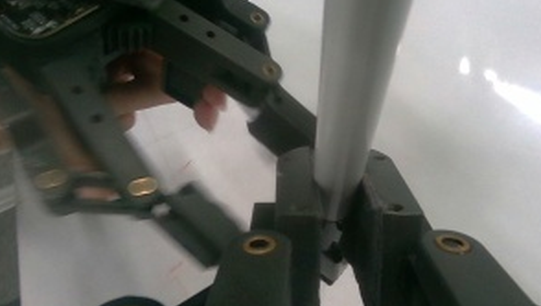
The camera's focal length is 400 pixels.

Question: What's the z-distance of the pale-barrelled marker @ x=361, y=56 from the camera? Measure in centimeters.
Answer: 6.1 centimeters

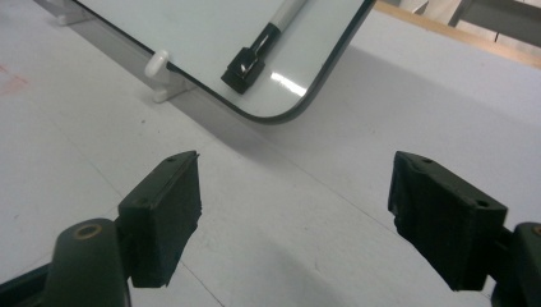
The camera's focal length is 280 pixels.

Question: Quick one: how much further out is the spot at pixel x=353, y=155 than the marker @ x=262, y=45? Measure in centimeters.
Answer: 3.4 centimeters

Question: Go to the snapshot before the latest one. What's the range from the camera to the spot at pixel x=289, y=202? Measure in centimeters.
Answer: 8.2 centimeters

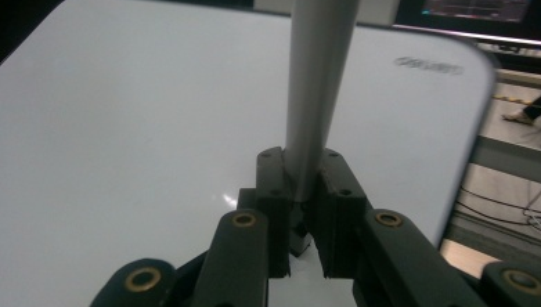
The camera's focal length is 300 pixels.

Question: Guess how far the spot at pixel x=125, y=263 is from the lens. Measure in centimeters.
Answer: 15.2 centimeters

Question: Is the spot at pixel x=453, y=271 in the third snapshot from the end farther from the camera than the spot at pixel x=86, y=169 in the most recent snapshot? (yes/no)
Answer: no

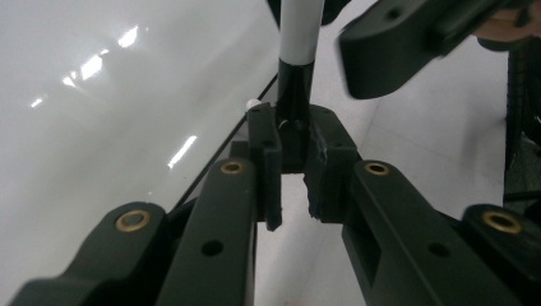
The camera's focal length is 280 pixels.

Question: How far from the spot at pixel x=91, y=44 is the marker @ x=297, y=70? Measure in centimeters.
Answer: 25.7 centimeters

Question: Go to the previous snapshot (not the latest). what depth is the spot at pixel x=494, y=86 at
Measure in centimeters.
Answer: 13.8 centimeters

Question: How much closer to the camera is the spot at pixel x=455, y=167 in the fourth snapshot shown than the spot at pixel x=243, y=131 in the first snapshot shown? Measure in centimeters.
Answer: 10.1 centimeters

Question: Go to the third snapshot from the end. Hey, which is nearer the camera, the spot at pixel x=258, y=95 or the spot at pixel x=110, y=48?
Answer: the spot at pixel x=258, y=95

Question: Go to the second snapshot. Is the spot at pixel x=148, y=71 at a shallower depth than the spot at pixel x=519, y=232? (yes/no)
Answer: no

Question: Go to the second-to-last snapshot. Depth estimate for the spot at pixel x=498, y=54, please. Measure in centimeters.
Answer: 81.5 centimeters

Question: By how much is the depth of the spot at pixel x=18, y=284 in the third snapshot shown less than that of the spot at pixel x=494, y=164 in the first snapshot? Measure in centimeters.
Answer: 9.4 centimeters

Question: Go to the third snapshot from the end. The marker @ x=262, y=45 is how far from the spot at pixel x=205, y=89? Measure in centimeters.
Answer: 5.0 centimeters

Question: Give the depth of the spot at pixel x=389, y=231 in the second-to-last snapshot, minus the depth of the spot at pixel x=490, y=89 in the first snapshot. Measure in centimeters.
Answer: -22.1 centimeters

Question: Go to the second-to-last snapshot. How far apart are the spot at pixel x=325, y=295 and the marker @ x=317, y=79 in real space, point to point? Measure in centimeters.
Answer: 9.4 centimeters

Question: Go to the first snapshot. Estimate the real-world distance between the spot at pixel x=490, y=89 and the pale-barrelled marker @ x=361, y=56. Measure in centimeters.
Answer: 27.5 centimeters

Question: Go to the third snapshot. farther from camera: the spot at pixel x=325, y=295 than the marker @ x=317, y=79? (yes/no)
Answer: yes

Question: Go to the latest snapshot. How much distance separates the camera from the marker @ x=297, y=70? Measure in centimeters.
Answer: 9.4 centimeters

